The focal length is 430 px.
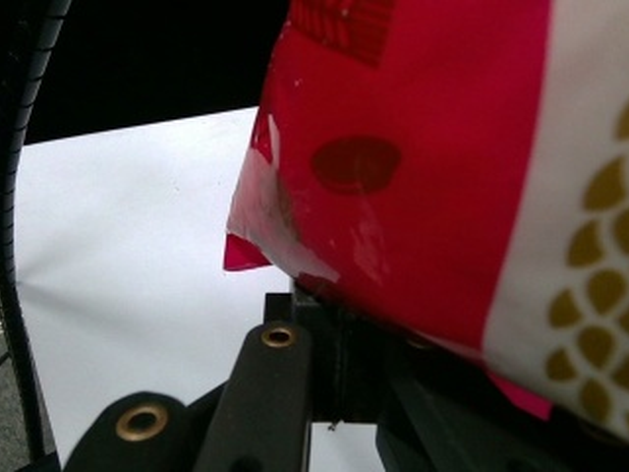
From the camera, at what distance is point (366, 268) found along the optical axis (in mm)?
67

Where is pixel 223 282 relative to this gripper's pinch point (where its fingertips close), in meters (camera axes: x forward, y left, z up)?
(0.130, 0.053, -0.020)

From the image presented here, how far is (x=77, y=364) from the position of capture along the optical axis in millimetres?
192

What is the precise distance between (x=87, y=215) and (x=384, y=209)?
0.28 m

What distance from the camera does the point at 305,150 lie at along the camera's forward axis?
67 mm

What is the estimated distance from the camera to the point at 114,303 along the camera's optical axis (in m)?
0.23

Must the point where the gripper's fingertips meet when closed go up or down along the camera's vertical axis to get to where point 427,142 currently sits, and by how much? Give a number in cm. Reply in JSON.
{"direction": "up", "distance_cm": 1.8}

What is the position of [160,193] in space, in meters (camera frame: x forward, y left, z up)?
(0.311, 0.115, 0.032)

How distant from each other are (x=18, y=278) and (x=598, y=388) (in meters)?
0.27

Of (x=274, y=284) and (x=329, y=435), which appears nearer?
(x=329, y=435)

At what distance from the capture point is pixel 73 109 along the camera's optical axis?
32.67 inches

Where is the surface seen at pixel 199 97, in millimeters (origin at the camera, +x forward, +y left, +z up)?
(953, 262, 315)

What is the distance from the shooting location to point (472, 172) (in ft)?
0.17

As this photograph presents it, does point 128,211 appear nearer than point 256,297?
No

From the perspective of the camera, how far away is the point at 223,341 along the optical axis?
0.21m

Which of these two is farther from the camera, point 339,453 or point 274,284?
point 274,284

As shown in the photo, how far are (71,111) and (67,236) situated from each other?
70.7cm

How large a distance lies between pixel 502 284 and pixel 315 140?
0.03 m

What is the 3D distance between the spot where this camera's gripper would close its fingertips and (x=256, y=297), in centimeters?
12.7

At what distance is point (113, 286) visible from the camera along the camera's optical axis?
0.23m

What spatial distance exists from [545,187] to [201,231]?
0.26 metres

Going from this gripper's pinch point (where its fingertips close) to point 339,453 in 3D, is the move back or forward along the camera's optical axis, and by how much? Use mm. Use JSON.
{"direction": "forward", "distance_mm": 59}

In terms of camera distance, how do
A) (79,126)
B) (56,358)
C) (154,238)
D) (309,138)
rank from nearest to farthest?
(309,138) < (56,358) < (154,238) < (79,126)

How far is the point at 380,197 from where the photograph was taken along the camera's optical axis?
0.198 feet

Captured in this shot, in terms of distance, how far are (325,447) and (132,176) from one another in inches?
9.74

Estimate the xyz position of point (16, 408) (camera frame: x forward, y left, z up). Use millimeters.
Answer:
(845, 624, -361)

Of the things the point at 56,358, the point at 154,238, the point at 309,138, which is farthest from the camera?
the point at 154,238
